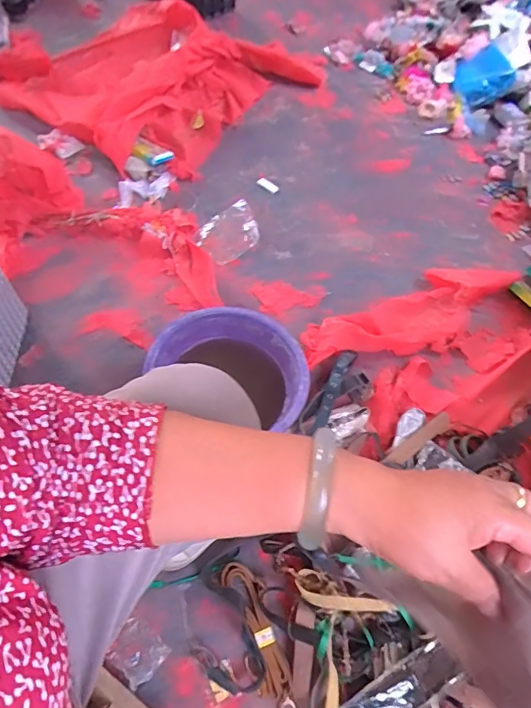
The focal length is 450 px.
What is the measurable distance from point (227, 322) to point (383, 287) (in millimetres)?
480

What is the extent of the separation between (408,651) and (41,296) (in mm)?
1016

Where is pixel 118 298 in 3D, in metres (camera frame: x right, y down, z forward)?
(-0.342, -0.130, 1.042)

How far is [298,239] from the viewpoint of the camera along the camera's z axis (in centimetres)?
113.7

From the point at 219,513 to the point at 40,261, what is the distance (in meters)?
1.037

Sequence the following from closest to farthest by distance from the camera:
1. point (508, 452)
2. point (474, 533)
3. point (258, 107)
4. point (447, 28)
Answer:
point (474, 533) → point (508, 452) → point (258, 107) → point (447, 28)

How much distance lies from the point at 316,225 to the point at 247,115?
0.530 meters

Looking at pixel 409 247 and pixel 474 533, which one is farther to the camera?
pixel 409 247

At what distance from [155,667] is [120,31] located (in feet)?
5.813

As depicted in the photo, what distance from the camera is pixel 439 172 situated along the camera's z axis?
1377 mm

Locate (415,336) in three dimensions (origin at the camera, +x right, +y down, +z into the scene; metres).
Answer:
(0.338, -0.039, 1.012)

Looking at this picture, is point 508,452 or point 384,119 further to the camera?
point 384,119

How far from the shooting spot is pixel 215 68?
1438 mm

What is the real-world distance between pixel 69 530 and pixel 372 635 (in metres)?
0.585

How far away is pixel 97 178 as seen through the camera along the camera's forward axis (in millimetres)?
1213

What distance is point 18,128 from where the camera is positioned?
139.2cm

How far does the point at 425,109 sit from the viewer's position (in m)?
1.500

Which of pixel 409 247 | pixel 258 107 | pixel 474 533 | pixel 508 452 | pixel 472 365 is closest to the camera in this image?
pixel 474 533

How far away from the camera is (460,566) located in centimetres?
24.8

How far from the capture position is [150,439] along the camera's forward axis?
0.285 metres

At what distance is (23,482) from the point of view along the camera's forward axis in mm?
252

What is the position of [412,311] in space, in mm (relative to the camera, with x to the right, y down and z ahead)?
(344, -99, 1050)

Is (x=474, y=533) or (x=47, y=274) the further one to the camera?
(x=47, y=274)
